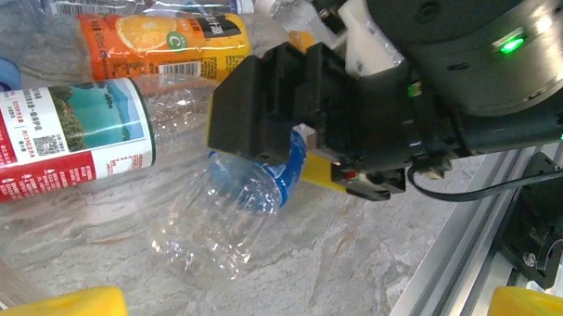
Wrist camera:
[request] Horizontally, is the gripper to the left or right of the orange-label bottle near (162, 44) in the frame?
[reply] right
[request] in the photo, does the orange-label bottle near (162, 44) have to go down or up to get to the red-and-teal-label bottle near (73, 133)?
[reply] down
[request] To reach the orange-label bottle near (162, 44), does the red-and-teal-label bottle near (73, 133) need to go left or right, judging by the image?
[reply] right
